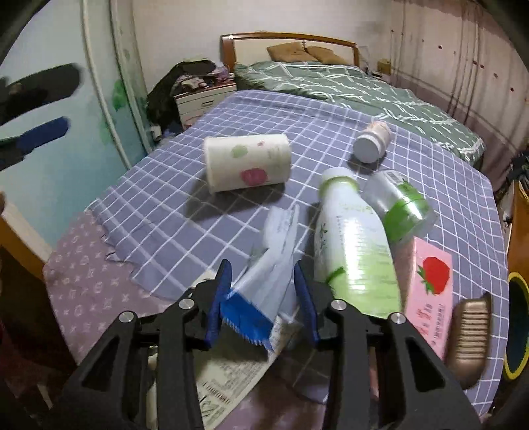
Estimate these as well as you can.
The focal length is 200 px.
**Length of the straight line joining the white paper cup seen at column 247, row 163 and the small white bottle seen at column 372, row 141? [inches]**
6.8 inches

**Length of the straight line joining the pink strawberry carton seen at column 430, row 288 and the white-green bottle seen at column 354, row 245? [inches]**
2.8 inches

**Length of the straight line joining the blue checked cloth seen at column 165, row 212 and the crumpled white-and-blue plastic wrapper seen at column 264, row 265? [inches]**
5.8 inches

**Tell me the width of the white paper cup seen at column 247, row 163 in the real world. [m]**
0.054 meters

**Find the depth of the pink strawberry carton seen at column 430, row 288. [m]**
0.100 meters

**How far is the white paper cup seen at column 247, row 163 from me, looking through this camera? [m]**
0.189 meters

